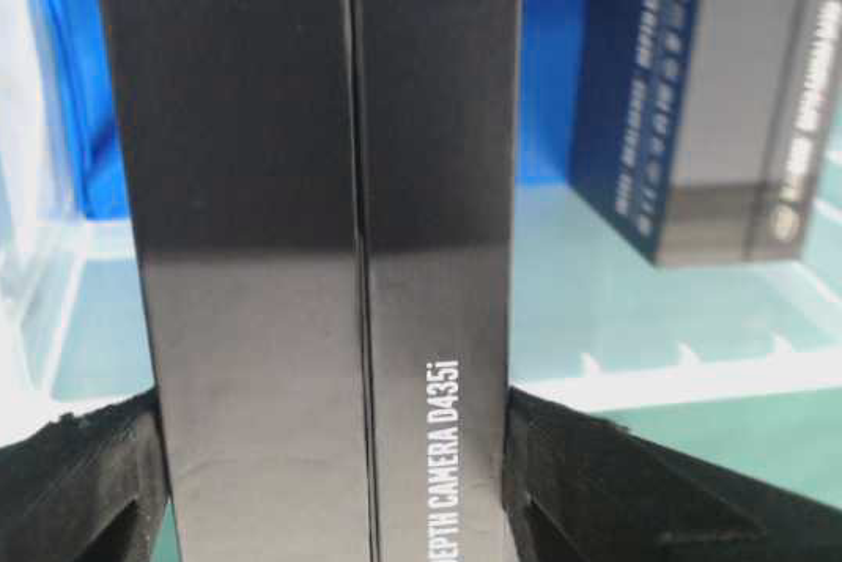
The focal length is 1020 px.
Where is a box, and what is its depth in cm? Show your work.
Pixel: (324, 315)
Edge pixels: (153, 358), (507, 358)
Span in the image = 507 - 153 = 354 px
True span ≈ 5.1 cm
Distance = focal length × true span / span in the image = 1020 × 5.1 / 354 = 14.7 cm
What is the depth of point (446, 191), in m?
0.14
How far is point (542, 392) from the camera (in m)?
0.29
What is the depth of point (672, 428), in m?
0.52
